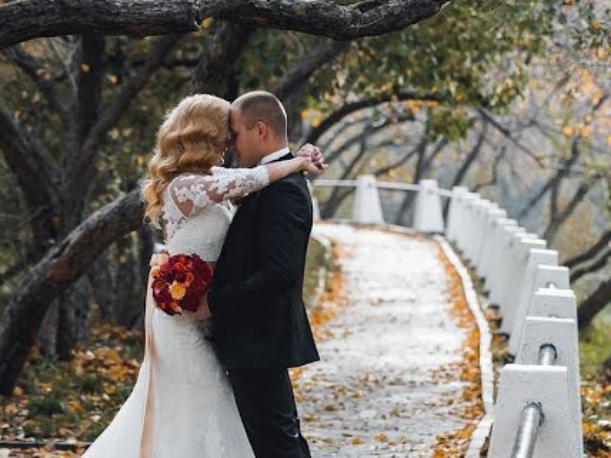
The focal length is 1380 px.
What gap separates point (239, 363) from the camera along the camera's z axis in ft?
22.3

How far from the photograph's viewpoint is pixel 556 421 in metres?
5.45

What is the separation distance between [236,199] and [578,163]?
27.5m

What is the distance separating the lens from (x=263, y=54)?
15.2m

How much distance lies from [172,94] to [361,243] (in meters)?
12.5

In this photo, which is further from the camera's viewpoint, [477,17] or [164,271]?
[477,17]

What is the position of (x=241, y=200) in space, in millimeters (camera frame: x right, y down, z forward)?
(-311, -140, 6864)

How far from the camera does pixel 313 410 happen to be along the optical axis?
1222 centimetres

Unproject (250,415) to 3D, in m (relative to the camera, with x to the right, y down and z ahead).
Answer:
(-0.27, 0.92, 6.83)

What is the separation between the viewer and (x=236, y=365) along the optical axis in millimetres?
6794

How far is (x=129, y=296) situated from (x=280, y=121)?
1289 centimetres

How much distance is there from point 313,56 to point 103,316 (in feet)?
19.1

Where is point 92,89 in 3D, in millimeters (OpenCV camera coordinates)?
(-2240, -1475, 14847)

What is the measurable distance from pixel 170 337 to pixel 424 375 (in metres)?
7.20

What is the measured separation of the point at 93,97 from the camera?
14893 mm

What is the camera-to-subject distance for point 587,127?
85.4 feet

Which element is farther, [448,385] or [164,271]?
[448,385]

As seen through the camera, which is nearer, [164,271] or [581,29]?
[164,271]

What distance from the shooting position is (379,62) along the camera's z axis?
1711 cm

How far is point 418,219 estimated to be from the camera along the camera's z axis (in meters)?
31.7

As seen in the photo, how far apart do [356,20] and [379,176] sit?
130ft

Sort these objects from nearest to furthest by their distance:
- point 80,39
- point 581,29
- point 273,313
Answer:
point 273,313 → point 80,39 → point 581,29

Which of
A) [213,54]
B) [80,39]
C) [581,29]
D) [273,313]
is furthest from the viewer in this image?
[581,29]
